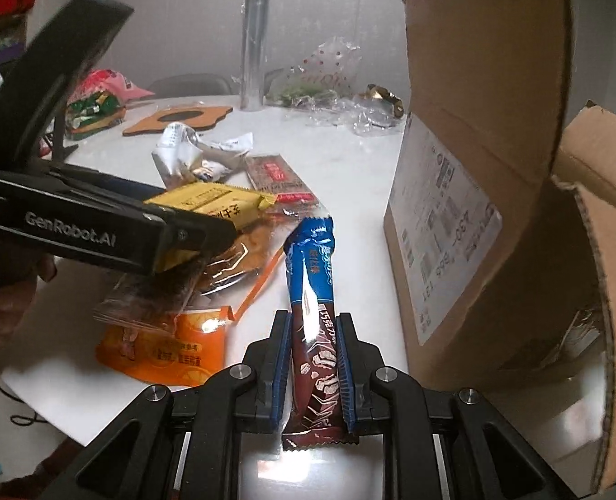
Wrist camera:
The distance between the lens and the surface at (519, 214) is 5.7 centimetres.
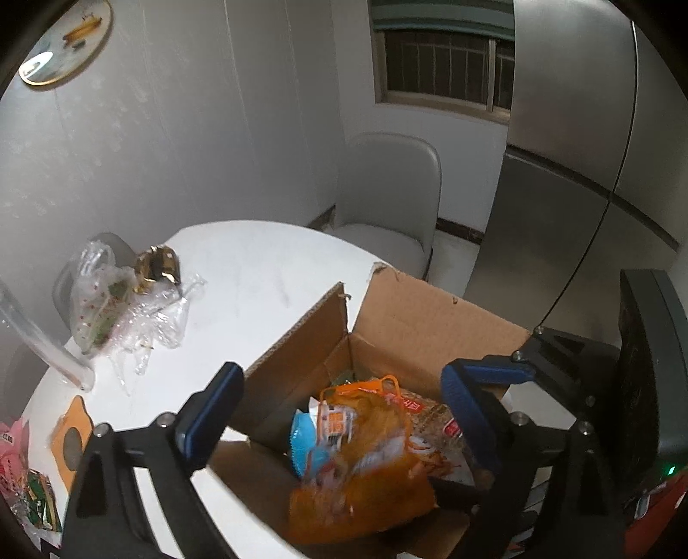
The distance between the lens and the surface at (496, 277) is 98.5 centimetres.
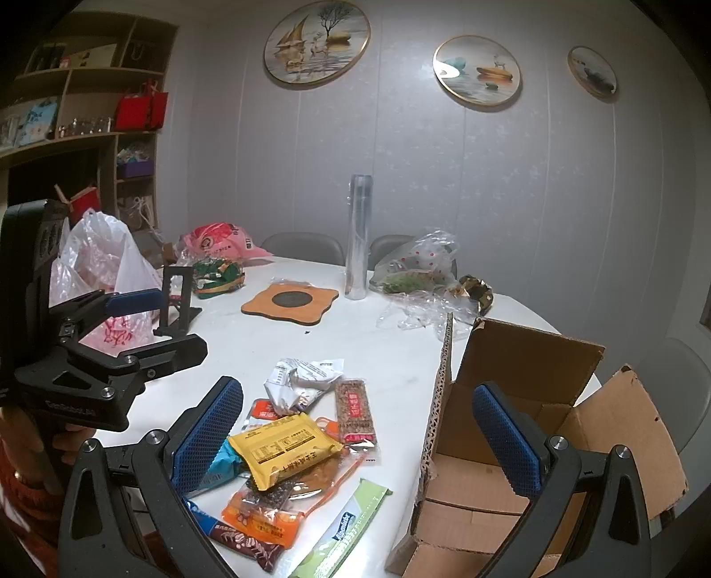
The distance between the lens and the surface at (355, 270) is 63.1 centimetres.
